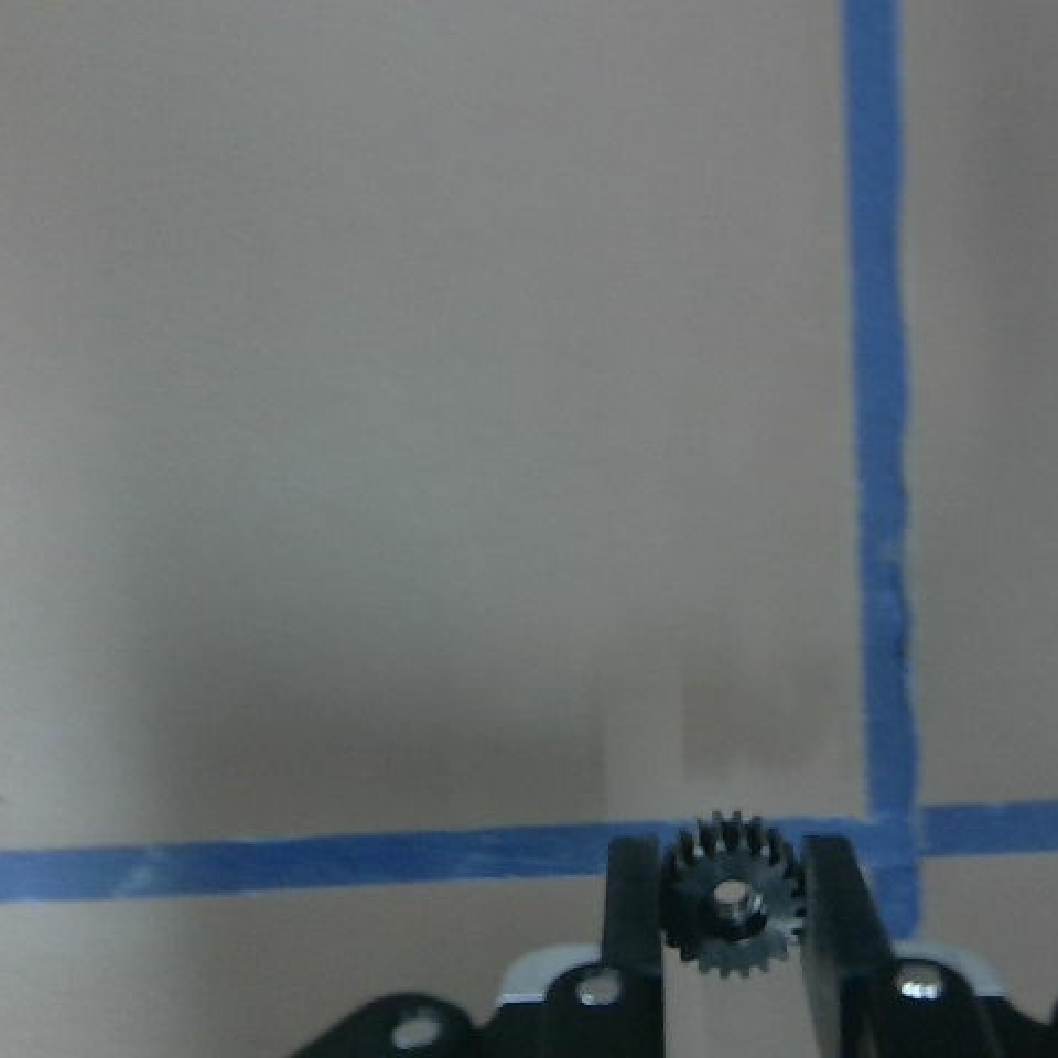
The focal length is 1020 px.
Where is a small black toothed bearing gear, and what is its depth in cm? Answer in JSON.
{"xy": [735, 893], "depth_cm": 15.5}
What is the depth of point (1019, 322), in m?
0.196
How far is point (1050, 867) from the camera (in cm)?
20.7
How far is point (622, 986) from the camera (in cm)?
11.3
